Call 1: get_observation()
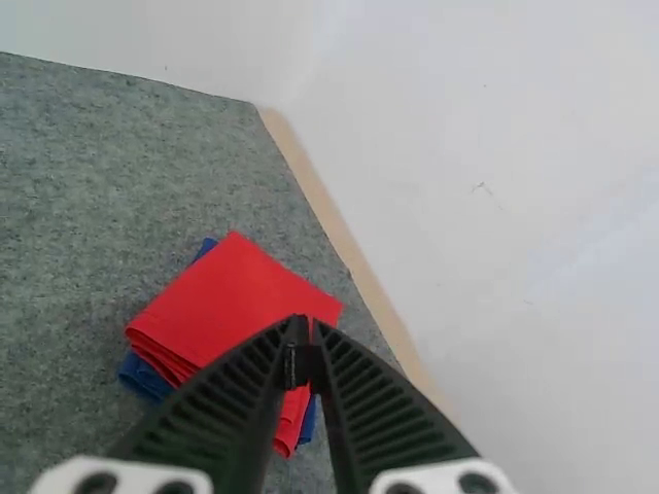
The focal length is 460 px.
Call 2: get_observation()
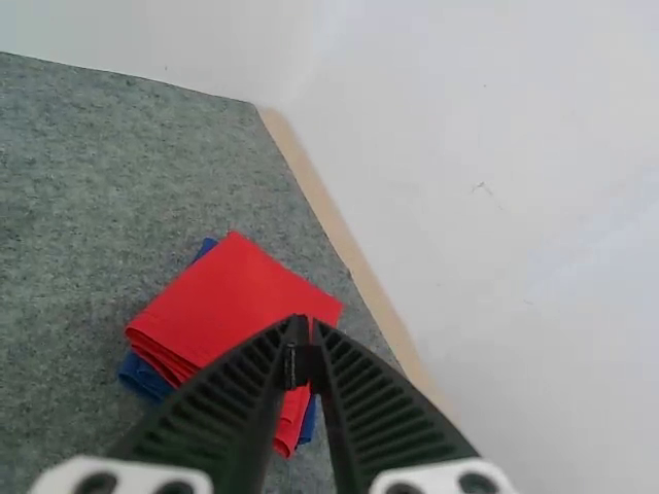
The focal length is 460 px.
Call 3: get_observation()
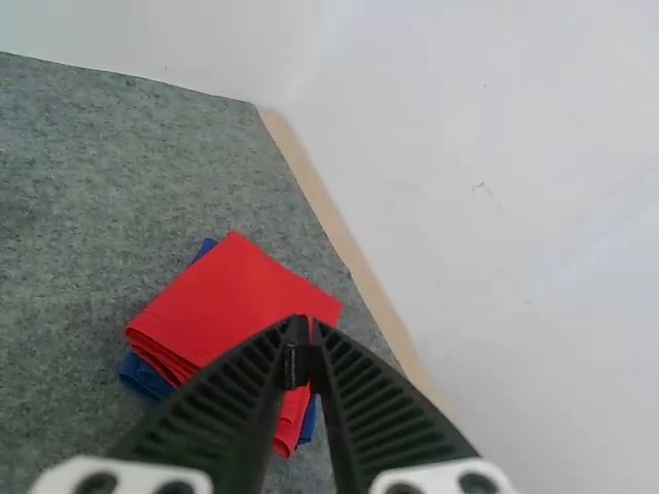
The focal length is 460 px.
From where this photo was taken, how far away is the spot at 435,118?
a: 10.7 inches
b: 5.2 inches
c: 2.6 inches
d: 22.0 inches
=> d
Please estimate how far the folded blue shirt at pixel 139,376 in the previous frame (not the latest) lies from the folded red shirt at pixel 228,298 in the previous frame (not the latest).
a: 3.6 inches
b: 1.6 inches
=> a
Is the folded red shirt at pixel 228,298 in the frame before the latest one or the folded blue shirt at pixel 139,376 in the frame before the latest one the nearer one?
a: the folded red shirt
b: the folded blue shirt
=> b
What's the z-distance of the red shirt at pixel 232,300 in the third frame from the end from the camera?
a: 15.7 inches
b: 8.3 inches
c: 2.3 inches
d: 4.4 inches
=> a
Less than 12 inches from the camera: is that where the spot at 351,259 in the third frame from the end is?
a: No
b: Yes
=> a
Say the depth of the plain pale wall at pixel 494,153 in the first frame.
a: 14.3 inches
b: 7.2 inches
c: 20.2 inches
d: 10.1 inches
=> c
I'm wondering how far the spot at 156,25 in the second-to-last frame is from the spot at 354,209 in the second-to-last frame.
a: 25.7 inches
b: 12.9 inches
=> b
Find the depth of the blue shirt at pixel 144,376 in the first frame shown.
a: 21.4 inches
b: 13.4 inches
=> b
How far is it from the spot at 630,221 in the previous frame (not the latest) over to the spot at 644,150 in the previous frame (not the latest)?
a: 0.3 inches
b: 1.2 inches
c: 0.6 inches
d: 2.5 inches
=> d
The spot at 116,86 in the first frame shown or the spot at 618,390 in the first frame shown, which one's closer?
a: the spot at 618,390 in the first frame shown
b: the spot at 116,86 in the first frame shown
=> a
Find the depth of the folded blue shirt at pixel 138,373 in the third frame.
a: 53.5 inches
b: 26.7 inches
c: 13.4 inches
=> c
